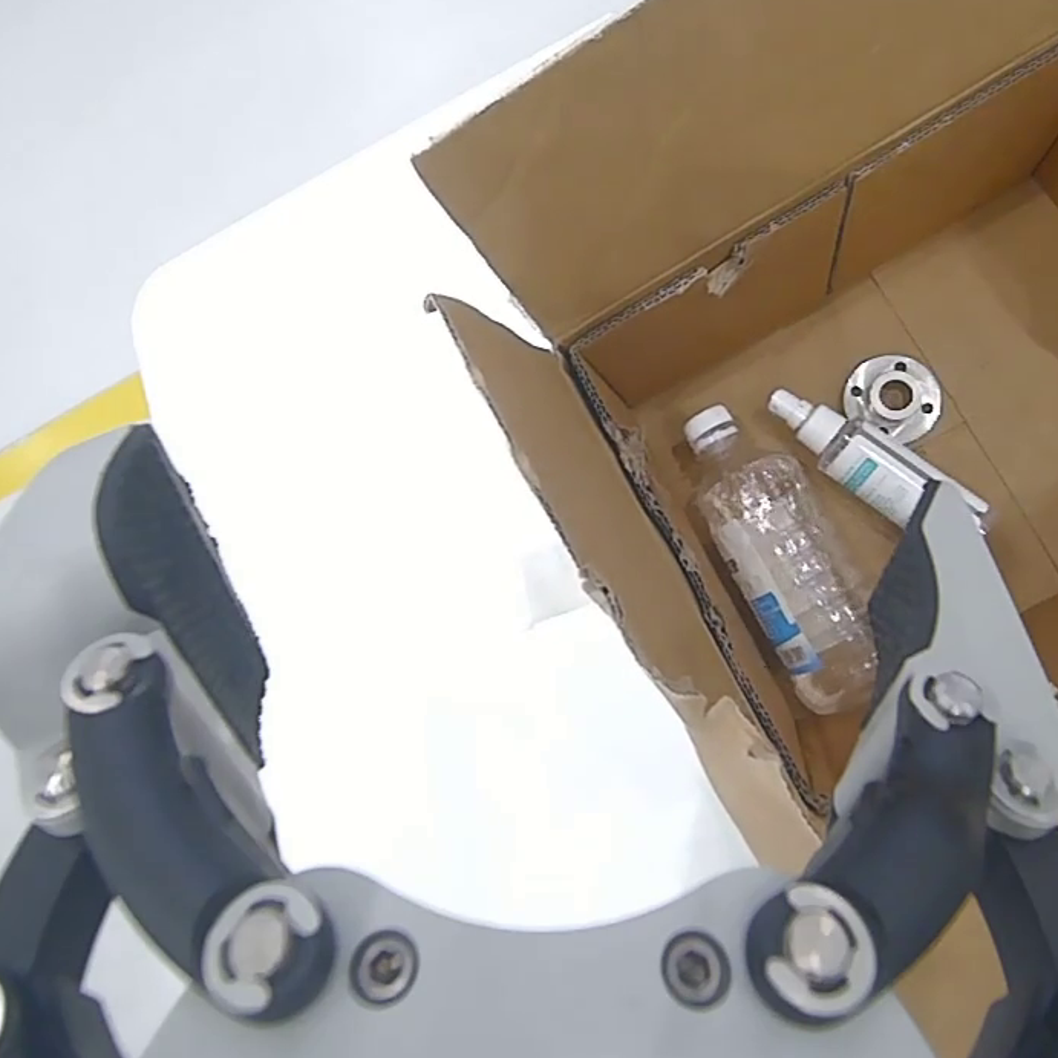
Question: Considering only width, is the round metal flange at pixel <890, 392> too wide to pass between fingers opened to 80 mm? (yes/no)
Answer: no

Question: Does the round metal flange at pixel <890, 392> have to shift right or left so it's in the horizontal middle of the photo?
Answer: left

